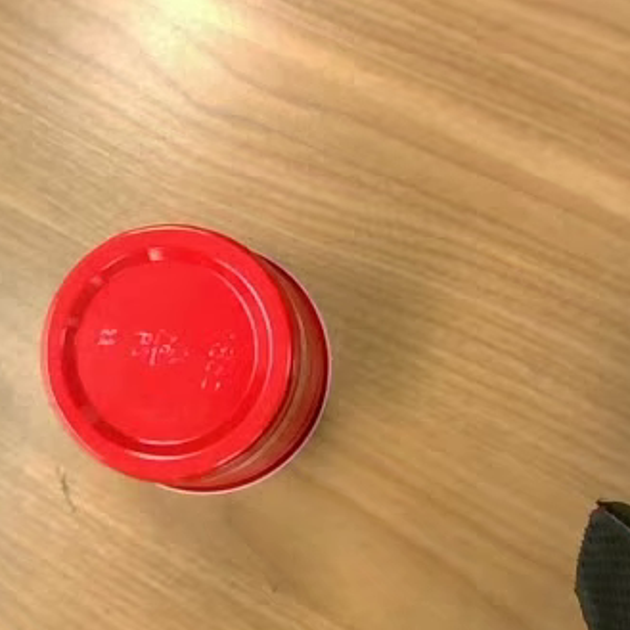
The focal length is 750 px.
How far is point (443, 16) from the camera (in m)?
0.31
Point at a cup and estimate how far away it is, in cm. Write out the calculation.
Position in the image: (186, 349)
Endpoints: (146, 479), (226, 239)
Apparent size = sqrt((226 - 146)^2 + (479 - 239)^2) = 253 px
True size ≈ 6.0 cm
Distance from the camera = focal length * true size / apparent size = 750 * 6.0 / 253 = 17.8 cm
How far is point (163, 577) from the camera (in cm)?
28.0
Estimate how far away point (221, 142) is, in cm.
30.5
